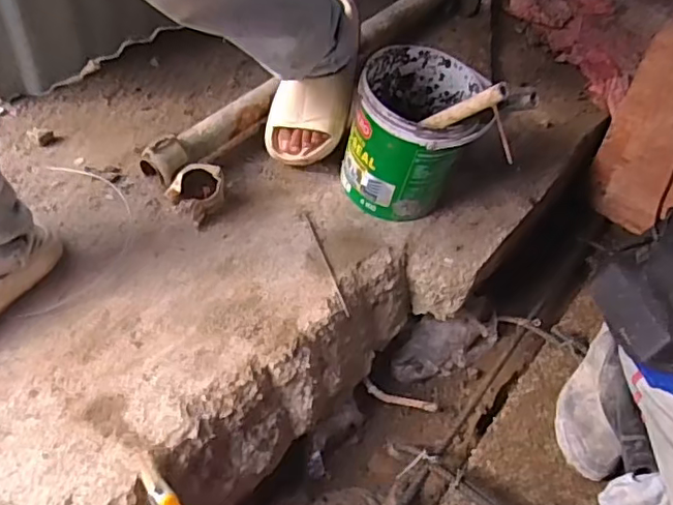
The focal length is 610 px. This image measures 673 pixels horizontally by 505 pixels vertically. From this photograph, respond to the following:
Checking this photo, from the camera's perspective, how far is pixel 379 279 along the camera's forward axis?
2.977ft

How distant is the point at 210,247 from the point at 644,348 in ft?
1.881

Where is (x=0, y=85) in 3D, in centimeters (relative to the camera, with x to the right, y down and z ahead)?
(-53.7, -26.7, 99.0)

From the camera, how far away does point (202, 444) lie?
728mm

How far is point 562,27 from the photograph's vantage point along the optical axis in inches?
49.60

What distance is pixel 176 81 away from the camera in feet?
3.572

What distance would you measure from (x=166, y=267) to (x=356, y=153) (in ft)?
1.021

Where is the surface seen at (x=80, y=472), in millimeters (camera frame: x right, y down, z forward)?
(-279, 239, 673)

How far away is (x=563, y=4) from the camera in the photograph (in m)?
1.279

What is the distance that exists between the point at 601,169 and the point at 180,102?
77.4 centimetres

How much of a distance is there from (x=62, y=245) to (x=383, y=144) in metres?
0.457

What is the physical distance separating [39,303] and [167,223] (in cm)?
20.1

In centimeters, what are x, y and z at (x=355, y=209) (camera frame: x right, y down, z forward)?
(2.9, -6.7, 94.8)

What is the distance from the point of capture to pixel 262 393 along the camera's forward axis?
78.2cm

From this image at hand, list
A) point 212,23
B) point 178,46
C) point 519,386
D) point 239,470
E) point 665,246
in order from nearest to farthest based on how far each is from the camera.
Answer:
1. point 212,23
2. point 665,246
3. point 239,470
4. point 519,386
5. point 178,46

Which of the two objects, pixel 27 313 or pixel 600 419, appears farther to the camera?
pixel 600 419

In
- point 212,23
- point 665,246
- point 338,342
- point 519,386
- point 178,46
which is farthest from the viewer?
point 178,46

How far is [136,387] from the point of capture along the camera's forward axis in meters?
0.739

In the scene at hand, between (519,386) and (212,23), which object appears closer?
(212,23)

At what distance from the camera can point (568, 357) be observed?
38.77 inches

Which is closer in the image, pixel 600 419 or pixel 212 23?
pixel 212 23

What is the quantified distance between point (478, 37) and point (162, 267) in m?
0.777

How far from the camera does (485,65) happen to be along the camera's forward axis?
1161mm
